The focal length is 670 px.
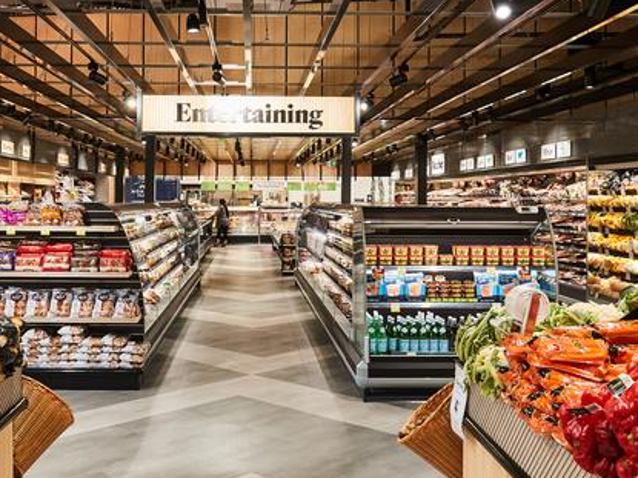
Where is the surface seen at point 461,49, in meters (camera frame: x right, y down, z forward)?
(1.71, -2.28, 8.22)

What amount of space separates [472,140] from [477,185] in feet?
4.86

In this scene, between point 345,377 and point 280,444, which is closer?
point 280,444

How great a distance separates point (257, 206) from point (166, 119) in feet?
66.3

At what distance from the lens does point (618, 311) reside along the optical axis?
10.2 ft

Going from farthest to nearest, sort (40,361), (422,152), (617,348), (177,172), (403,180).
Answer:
(177,172) → (403,180) → (422,152) → (40,361) → (617,348)

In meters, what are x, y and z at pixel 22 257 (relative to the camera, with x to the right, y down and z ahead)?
(-2.99, 0.19, 6.51)

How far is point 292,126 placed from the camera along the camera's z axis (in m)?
7.96

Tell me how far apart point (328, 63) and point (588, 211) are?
237 inches

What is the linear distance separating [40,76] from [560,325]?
14.2 metres

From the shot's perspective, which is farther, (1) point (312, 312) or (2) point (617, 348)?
(1) point (312, 312)

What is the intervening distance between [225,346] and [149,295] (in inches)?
49.5

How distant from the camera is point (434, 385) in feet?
20.3

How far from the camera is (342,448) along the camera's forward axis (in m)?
4.89

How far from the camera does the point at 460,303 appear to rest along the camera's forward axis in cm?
649

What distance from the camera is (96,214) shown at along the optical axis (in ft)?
22.2

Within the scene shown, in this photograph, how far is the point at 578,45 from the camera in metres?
8.50

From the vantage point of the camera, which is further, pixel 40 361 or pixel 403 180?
pixel 403 180

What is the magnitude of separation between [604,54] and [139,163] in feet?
90.1

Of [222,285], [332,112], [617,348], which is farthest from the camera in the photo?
[222,285]

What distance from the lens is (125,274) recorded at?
6.47 metres

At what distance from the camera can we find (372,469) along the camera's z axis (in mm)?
4495

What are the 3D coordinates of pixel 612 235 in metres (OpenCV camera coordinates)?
(4.66, -0.05, 10.98)
